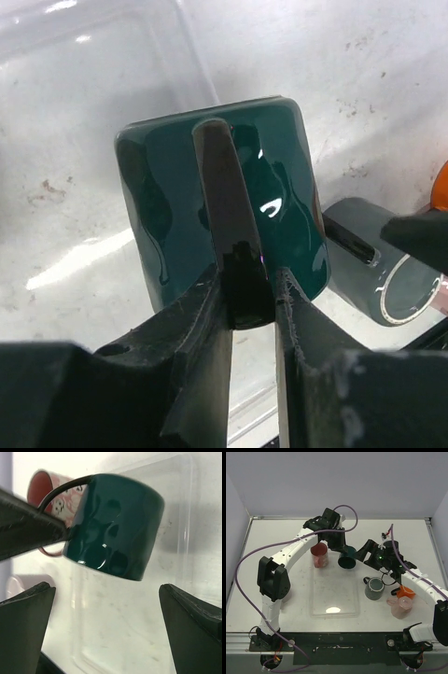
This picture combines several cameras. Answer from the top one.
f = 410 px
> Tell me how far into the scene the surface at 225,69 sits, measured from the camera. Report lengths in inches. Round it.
11
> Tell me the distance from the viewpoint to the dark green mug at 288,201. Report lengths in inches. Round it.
6
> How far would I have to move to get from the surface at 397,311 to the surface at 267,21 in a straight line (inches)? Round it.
9
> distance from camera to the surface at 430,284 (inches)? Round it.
12
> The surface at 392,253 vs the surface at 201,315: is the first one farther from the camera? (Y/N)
Y
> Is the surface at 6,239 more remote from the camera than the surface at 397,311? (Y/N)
N
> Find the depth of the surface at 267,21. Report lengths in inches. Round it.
11
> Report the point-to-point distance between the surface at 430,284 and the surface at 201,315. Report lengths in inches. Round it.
11
